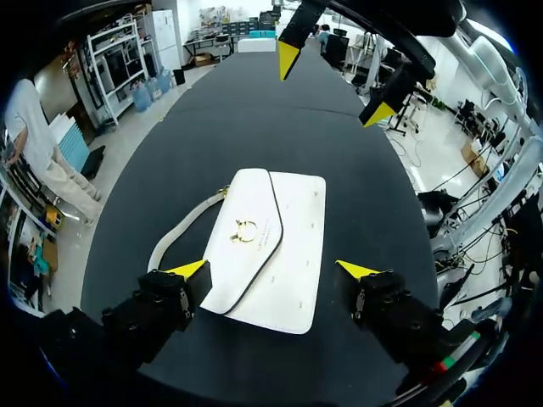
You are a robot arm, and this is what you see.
Could you figure out which of the point at (203, 69) and the point at (193, 287) is farther away?
the point at (203, 69)
Could you figure out which of the point at (290, 170) and the point at (286, 175) is farther away?
the point at (290, 170)
Could you figure out which of the point at (226, 220) and the point at (219, 58) is farther away?
the point at (219, 58)
Give the depth of the point at (361, 159) relative to the camera. No need to be exact.
0.36 metres
Determine the distance from the point at (226, 220) to the point at (361, 159). No need to be exact.
0.32 metres
